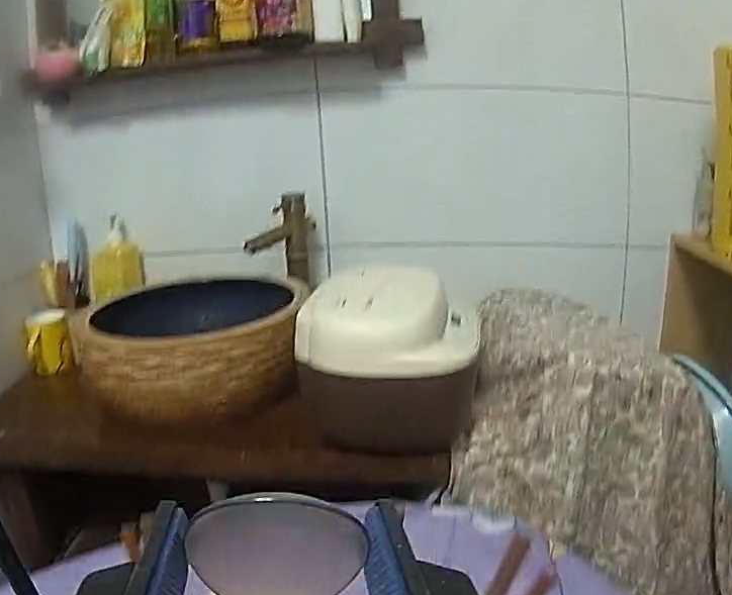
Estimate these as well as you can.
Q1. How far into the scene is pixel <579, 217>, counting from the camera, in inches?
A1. 45 inches

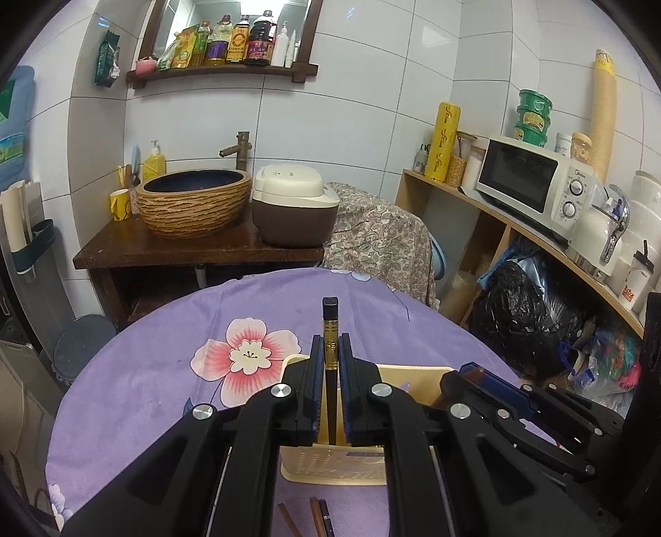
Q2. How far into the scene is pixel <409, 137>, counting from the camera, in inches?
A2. 41 inches

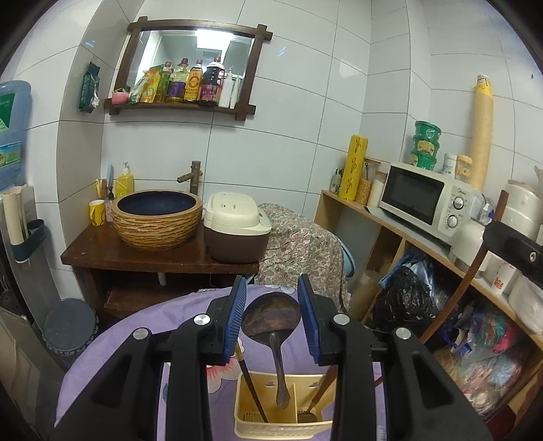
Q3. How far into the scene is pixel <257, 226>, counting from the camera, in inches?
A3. 26 inches

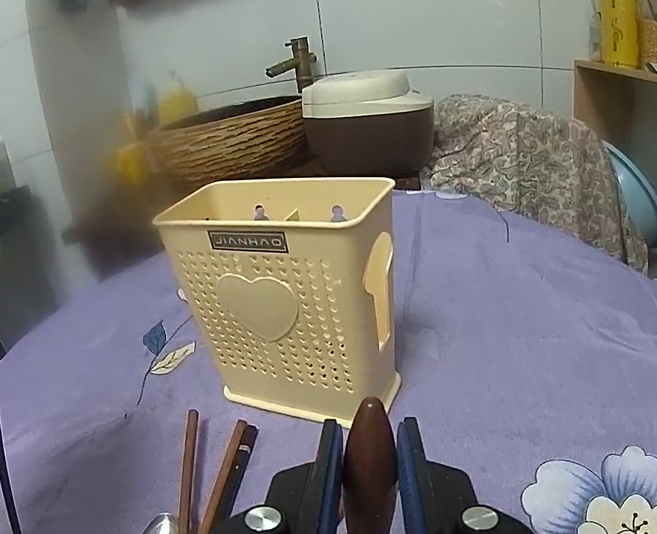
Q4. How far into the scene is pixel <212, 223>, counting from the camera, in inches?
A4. 10 inches

